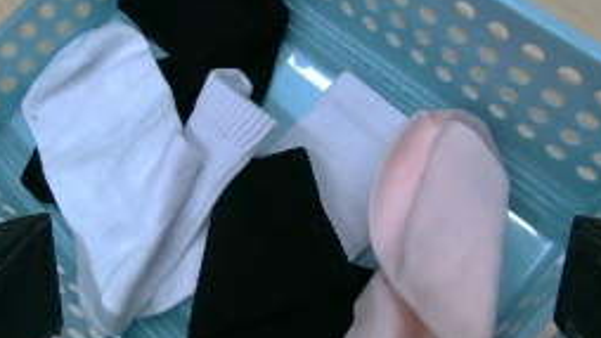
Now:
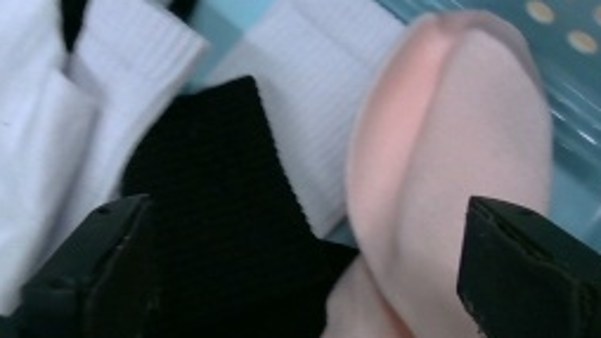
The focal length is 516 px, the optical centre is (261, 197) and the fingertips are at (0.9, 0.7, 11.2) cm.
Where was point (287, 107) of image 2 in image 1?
[327, 170]
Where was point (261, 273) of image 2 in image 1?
[308, 278]
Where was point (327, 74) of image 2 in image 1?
[355, 148]
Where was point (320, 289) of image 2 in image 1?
[349, 296]
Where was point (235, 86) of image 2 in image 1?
[293, 152]
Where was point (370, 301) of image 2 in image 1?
[385, 297]
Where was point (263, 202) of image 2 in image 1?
[311, 230]
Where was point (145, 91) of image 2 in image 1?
[235, 152]
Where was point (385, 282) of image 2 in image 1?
[396, 281]
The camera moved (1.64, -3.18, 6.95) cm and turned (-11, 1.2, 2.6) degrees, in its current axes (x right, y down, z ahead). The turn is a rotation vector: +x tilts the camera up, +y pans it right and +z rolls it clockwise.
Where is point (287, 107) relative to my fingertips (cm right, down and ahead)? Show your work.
Match in image 1: (327, 170)
Lens distortion: small
Corrected for the turn = (327, 170) rotated by (11, -1.2, -2.6) degrees = (314, 66)
Shift in y = 66 - 107 = -41 px
Pixels from centre = 66 - 197 = -131 px
Depth = (focal length × move down - pixels from centre × move ahead) / shift = (516 × (-3.18) - (-131) × 6.95) / (-41) = (-1640.88 - (-910.45)) / (-41) = -730.43 / (-41) = 17.8 cm
Right of the camera = (x - centre x) × depth / focal length = (287 - 261) × 17.8 / 516 = 0.9 cm
Down from the camera = (y - centre y) × depth / focal length = (107 - 197) × 17.8 / 516 = -3.1 cm
From the fingertips = (right, down, depth) - fingertips = (0.9, -3.1, 17.8) - (0.9, 0.7, 11.2) = (0.0, -3.8, 6.6) cm
Between the fingers? no
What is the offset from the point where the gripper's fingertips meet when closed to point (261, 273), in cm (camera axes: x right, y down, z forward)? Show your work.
Match in image 1: (308, 278)
Lens distortion: small
Corrected for the turn = (308, 278) rotated by (11, -1.2, -2.6) degrees = (298, 176)
Shift in y = 176 - 273 = -97 px
Pixels from centre = 176 - 197 = -21 px
Depth = (focal length × move down - pixels from centre × move ahead) / shift = (516 × (-3.18) - (-21) × 6.95) / (-97) = (-1640.88 - (-145.95)) / (-97) = -1494.93 / (-97) = 15.4 cm
Right of the camera = (x - centre x) × depth / focal length = (261 - 261) × 15.4 / 516 = 0.0 cm
Down from the camera = (y - centre y) × depth / focal length = (273 - 197) × 15.4 / 516 = 2.3 cm
From the fingertips = (right, down, depth) - fingertips = (0.0, 2.3, 15.4) - (0.9, 0.7, 11.2) = (-0.9, 1.6, 4.2) cm
Between the fingers? no
